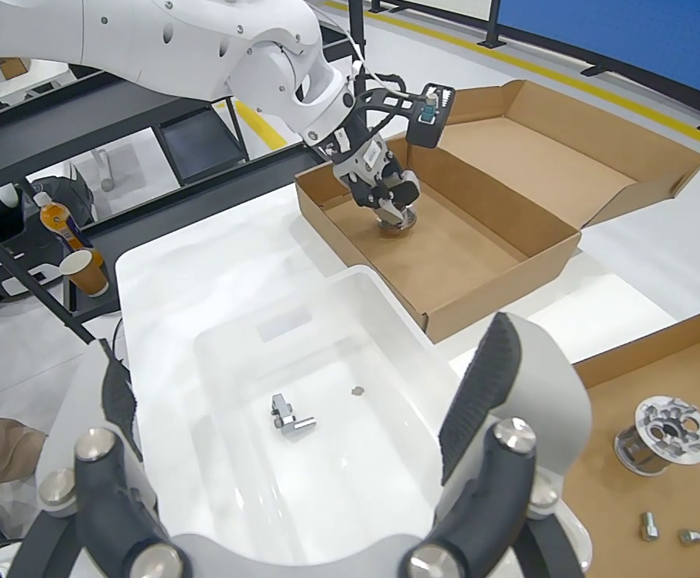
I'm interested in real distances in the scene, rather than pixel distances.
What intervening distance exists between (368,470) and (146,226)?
94.9 centimetres

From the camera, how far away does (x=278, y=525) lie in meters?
0.316

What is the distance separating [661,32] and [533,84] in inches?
54.80

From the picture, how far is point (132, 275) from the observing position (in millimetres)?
525

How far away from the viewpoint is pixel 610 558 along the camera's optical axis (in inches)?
11.25

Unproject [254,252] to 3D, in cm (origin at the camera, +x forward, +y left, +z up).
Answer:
(53.5, 14.1, 4.8)

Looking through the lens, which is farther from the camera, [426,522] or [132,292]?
[132,292]

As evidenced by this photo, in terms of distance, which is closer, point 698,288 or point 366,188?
point 366,188

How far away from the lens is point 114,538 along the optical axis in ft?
0.188

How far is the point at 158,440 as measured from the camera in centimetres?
36.6

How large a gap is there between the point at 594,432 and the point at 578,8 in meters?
2.033

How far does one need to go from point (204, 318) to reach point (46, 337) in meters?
1.262

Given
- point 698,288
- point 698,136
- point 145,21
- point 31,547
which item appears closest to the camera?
point 31,547

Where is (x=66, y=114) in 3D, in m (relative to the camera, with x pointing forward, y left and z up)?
(0.747, 0.625, 0.382)

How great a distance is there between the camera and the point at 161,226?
3.175ft

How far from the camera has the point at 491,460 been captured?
73 millimetres

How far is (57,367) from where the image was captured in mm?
1188

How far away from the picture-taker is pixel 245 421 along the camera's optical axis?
0.378 m

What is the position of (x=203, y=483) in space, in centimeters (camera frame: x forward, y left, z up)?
(33.9, 14.2, -18.9)

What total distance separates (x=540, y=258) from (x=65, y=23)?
0.473 m

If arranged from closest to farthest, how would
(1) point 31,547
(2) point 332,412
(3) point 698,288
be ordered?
(1) point 31,547 < (2) point 332,412 < (3) point 698,288

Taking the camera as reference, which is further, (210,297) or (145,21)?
(210,297)

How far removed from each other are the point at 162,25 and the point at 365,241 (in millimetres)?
339
